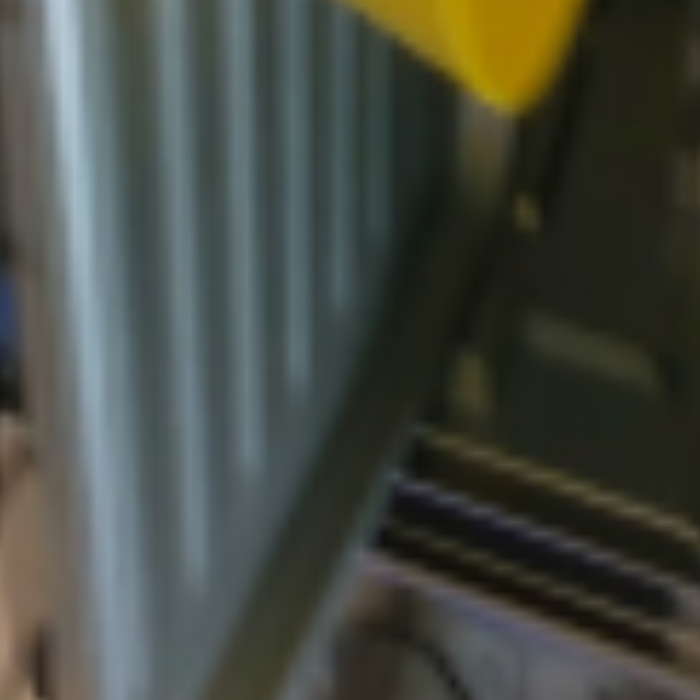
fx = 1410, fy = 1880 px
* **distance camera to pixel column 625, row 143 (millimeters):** 384
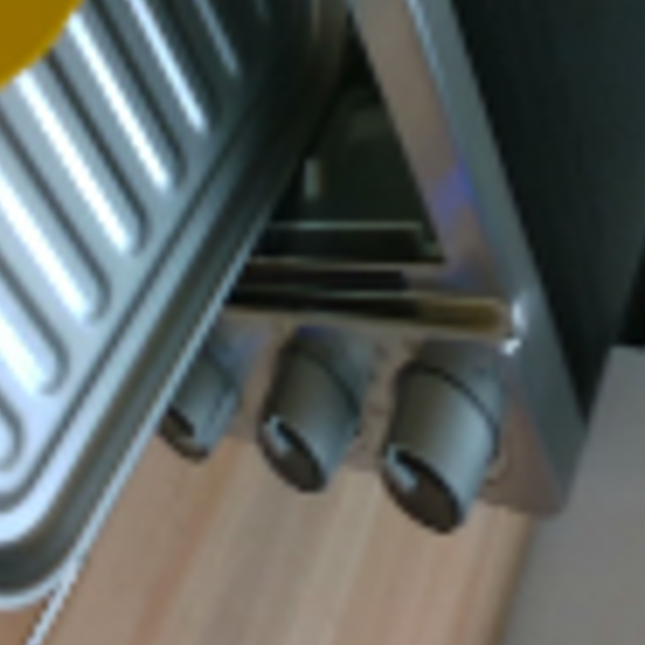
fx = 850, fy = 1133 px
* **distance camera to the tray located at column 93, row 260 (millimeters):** 272
